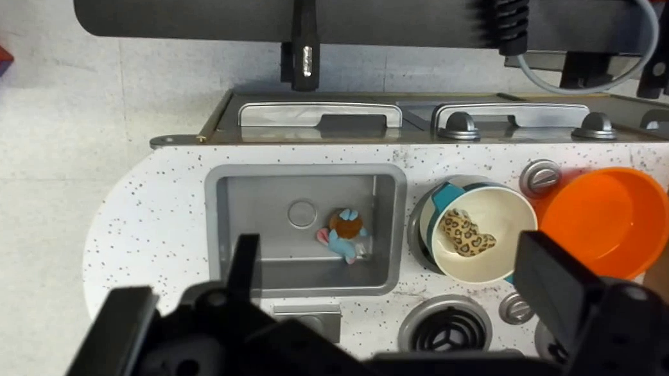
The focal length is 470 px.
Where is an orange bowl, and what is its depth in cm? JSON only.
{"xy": [613, 220], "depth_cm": 58.0}
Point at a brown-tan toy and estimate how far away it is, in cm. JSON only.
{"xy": [465, 233], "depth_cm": 57.1}
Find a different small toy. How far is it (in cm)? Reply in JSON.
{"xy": [345, 237], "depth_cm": 66.2}
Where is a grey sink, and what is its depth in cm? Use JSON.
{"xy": [304, 169], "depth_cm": 59.2}
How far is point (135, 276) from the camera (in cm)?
64.1
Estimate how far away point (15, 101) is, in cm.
113.8
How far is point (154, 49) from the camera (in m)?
1.12
